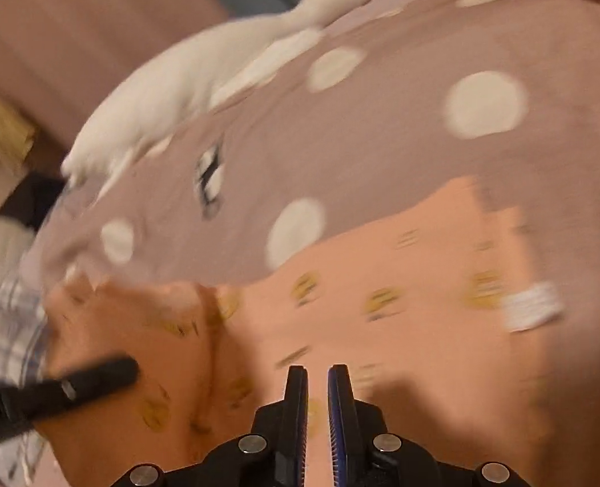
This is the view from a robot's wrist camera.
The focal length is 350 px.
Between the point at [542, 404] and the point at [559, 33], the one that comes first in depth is the point at [542, 404].
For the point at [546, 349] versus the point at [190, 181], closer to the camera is the point at [546, 349].
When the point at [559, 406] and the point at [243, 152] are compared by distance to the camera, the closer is the point at [559, 406].
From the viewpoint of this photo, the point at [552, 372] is 0.12 m away.
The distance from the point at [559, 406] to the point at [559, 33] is 0.29 m.
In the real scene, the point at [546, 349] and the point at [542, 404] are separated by 0.03 m, point to point.
